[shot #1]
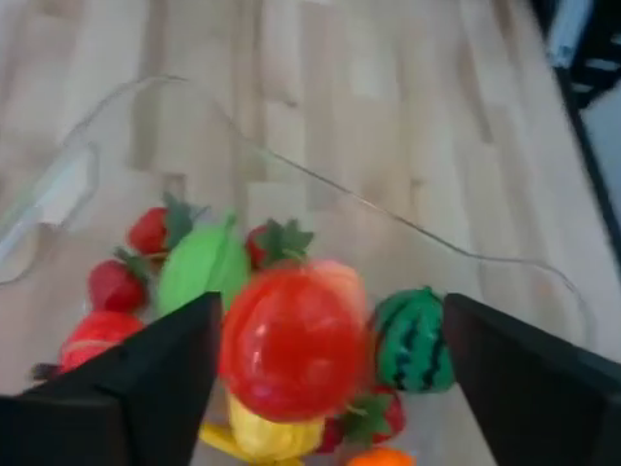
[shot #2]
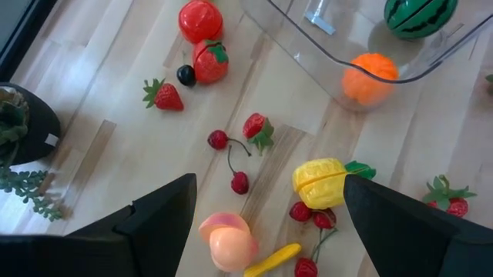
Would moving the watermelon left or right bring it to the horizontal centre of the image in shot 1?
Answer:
left
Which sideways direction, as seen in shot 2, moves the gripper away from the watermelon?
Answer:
left
